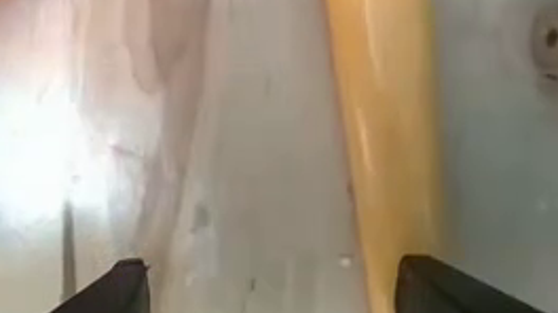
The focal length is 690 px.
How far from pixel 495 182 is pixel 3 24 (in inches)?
3.12

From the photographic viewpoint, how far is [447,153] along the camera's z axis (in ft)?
0.357

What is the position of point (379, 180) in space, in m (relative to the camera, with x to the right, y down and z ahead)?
(0.014, 0.004, 0.103)

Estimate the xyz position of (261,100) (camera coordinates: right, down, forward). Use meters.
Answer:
(-0.003, -0.008, 0.105)

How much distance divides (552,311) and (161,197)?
65 millimetres

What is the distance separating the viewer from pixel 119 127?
0.338 ft

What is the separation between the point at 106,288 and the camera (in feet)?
0.297

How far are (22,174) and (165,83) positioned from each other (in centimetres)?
2.6

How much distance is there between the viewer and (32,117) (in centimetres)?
10.2

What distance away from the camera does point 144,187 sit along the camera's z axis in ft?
0.340

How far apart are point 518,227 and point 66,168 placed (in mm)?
71

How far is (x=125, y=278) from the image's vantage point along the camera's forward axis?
0.095 metres

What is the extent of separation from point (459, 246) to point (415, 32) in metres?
0.034

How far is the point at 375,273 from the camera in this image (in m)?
0.105

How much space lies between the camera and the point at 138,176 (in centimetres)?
10.4

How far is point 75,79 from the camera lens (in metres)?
0.102

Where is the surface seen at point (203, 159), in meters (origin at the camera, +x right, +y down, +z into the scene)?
(-0.012, 0.001, 0.104)

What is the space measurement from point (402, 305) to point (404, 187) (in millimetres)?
18
